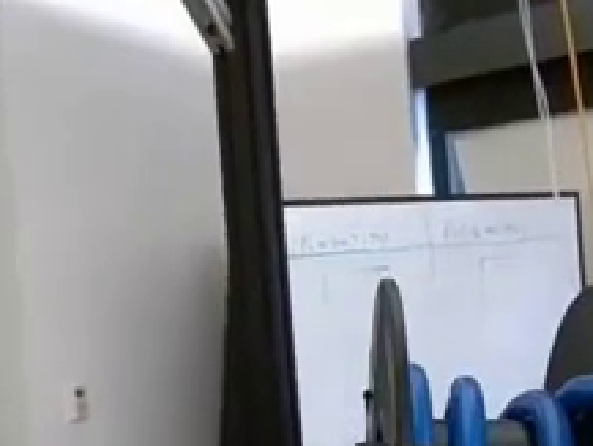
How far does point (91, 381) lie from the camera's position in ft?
9.72

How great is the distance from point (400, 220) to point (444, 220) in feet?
0.58

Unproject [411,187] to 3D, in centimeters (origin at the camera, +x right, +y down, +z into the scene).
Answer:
(45.3, -13.1, 351.3)

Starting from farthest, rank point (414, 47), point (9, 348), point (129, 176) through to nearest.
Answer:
point (414, 47)
point (129, 176)
point (9, 348)

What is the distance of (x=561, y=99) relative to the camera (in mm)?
3461

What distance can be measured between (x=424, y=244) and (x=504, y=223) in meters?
0.34

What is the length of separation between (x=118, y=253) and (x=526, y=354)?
59.55 inches

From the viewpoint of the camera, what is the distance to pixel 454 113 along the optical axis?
12.015ft

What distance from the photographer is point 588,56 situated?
3.42 meters

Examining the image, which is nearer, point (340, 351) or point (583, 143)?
point (340, 351)

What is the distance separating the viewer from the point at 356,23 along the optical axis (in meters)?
3.61

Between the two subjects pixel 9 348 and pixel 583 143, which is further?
pixel 583 143

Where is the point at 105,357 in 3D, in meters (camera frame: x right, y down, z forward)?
(-0.656, 0.464, 3.013)

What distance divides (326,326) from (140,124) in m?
1.02

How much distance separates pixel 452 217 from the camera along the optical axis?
316.6 centimetres

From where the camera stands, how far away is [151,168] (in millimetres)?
3266

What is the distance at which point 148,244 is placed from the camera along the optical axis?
321.1 centimetres
